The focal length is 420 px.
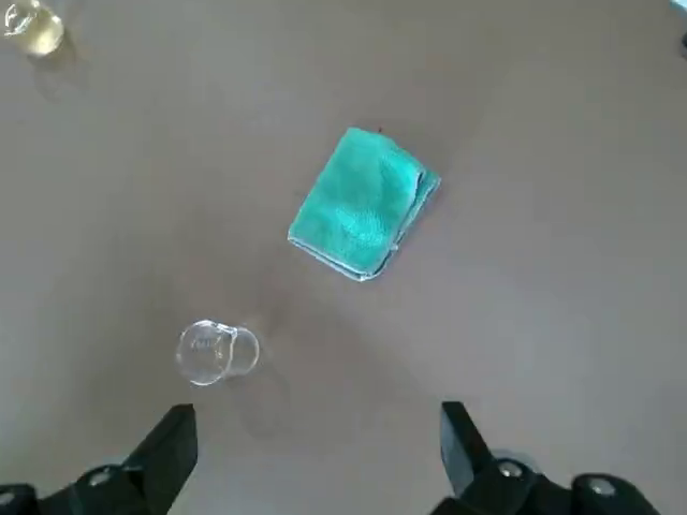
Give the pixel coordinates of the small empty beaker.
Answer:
(215,352)

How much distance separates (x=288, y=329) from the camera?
0.454m

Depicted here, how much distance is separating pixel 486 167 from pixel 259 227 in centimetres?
26.0

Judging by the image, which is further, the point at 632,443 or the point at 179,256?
the point at 179,256

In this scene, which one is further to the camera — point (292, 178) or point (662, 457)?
point (292, 178)

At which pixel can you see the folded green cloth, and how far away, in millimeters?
(363,205), 446 millimeters

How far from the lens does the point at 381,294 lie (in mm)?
439

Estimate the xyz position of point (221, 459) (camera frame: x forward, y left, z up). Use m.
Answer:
(0.444, 0.133, -0.216)

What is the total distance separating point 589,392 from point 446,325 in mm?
143

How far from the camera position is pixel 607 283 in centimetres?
39.6

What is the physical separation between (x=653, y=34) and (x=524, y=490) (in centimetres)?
51.4

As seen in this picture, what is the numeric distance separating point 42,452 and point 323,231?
426 millimetres

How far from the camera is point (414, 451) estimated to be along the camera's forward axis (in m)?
0.406

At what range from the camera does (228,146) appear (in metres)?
0.511

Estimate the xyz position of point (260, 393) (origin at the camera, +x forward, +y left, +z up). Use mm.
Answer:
(448, 91, -145)

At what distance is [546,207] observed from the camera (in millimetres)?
420

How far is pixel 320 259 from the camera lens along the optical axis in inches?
18.04

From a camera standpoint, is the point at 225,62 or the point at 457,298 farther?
the point at 225,62

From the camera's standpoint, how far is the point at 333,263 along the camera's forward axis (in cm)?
45.4
